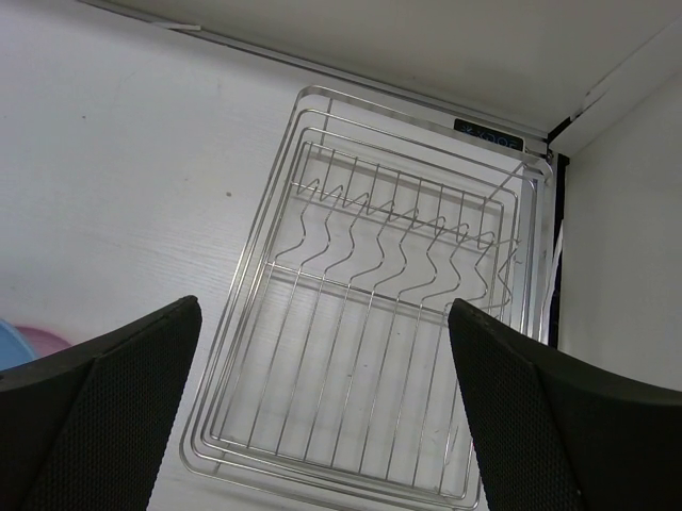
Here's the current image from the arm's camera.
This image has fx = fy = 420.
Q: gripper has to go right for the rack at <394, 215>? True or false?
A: True
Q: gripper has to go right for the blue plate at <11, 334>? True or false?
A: False
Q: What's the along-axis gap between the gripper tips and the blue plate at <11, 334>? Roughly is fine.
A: Approx. 9cm
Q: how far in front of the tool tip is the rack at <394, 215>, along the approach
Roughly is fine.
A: Approx. 31cm
